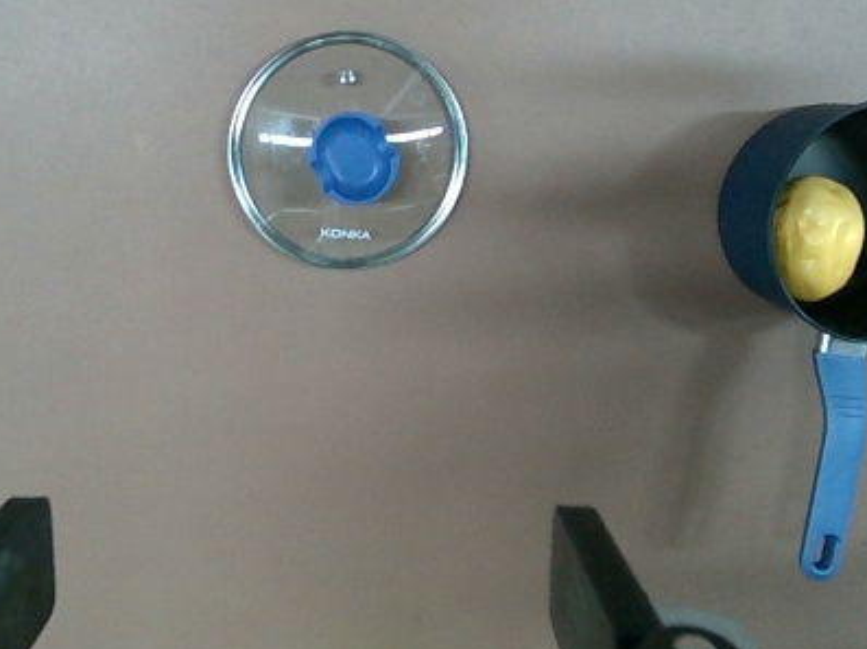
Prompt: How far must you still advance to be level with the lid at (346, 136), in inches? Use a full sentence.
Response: Along the gripper's pointing direction, the lid at (346, 136) lies ahead of the fingertips by 15.9 in.

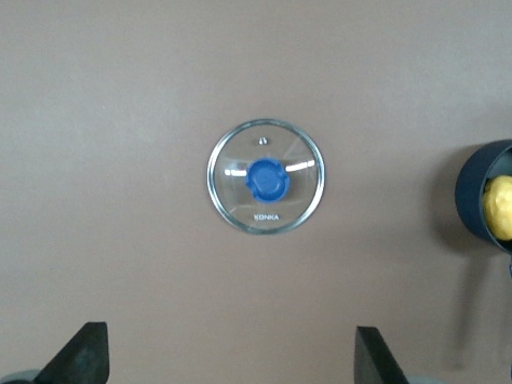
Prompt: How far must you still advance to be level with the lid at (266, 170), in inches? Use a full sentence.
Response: Along the gripper's pointing direction, the lid at (266, 170) lies ahead of the fingertips by 16.1 in.

